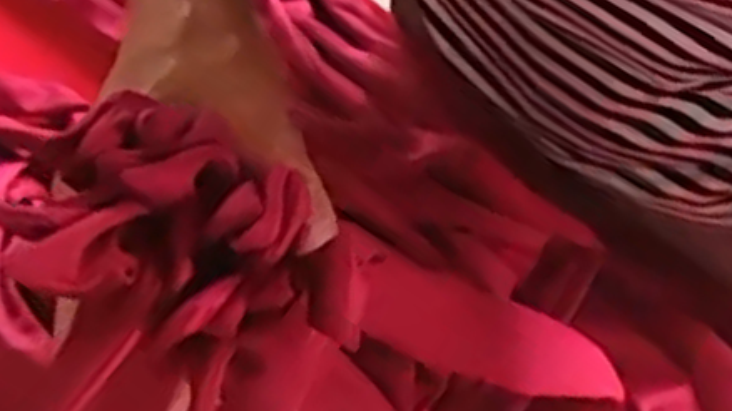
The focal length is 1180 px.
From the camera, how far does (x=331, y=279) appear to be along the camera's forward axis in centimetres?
37.5

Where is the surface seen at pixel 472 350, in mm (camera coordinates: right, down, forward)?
(36, 50, 404)

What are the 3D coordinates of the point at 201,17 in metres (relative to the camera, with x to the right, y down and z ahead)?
(-0.049, -0.056, 0.355)

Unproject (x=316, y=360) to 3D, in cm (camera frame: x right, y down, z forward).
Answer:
(-1.6, 5.0, 37.6)

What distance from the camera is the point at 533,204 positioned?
483 millimetres

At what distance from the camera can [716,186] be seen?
47.2 centimetres

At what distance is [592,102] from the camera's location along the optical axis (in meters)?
0.46

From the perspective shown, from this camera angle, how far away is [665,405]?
521mm

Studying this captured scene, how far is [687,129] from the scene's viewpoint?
0.44m

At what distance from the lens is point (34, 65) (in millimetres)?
783

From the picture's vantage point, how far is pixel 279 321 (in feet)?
1.22

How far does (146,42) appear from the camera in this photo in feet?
1.18
